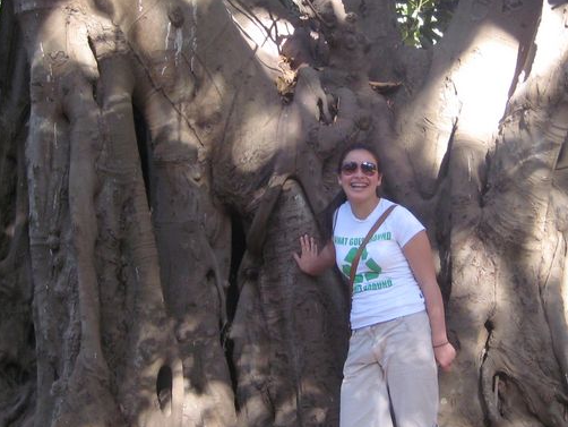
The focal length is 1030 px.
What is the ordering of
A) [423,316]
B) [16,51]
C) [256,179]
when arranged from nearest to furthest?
1. [423,316]
2. [256,179]
3. [16,51]

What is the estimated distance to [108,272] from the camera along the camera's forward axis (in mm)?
4947

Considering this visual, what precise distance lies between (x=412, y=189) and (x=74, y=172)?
1.67 metres

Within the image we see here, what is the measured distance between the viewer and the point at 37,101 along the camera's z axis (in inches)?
198

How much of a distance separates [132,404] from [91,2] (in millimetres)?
1896

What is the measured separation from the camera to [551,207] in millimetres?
4985

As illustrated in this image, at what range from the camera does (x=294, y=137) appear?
5.13 metres

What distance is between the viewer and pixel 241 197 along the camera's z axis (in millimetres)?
5168

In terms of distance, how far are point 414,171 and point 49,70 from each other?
6.20 ft

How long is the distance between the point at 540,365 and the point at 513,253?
1.79 ft

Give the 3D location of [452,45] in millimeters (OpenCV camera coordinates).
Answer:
(906, -903, 5464)

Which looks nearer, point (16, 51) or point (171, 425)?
point (171, 425)

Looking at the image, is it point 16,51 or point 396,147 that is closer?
point 396,147

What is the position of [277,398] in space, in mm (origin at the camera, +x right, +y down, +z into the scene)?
(-28, 888, 5003)

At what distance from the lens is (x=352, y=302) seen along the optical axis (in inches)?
177

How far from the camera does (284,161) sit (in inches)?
201

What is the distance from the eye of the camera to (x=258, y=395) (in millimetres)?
5004

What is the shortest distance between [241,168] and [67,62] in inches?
38.5

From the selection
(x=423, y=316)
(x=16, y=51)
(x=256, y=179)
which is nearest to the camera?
(x=423, y=316)

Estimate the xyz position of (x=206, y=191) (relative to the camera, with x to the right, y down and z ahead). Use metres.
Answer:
(-0.39, -0.11, 5.17)

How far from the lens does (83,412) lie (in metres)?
4.71

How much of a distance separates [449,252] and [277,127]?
106 centimetres

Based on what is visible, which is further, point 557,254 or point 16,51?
point 16,51
